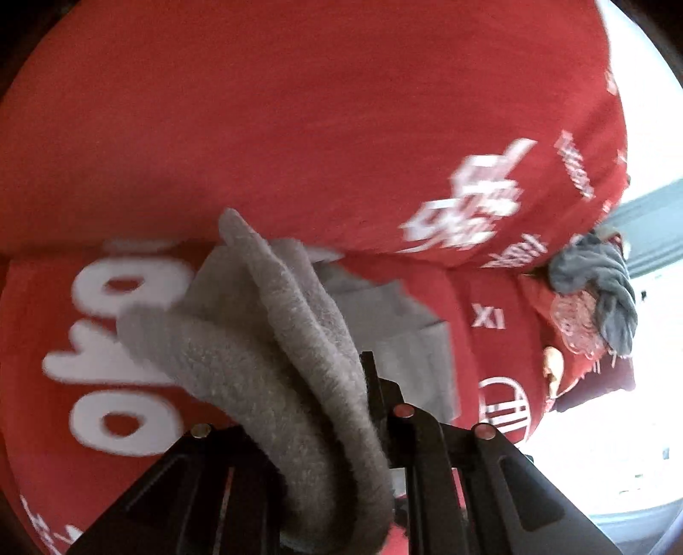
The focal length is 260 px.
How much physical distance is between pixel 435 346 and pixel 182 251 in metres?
0.336

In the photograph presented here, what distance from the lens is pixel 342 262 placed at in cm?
33.8

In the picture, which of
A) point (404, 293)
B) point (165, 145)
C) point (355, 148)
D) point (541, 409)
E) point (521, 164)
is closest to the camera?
point (165, 145)

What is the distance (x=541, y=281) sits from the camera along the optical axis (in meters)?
0.658

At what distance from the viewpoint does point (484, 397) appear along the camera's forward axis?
443 mm

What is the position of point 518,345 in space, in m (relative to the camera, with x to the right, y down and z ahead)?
(0.429, 0.136, 0.539)

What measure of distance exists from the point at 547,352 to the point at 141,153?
34.47 inches

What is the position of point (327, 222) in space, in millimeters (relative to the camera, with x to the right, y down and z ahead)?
(-16, -63, 239)

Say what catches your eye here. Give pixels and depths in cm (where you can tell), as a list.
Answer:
- cover (299,106): 12.9 cm
- garment (272,341)
- dark grey cloth (597,281)

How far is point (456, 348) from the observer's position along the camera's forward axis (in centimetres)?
41.7

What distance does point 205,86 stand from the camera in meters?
0.094

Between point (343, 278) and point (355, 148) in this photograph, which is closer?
point (355, 148)

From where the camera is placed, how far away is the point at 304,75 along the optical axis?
111mm

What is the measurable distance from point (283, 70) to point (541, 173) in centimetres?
34.0

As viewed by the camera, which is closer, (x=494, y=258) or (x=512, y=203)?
(x=512, y=203)

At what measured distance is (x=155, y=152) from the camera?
0.113 meters

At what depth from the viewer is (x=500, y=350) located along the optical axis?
0.504m

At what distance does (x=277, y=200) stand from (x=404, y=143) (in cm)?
10.9
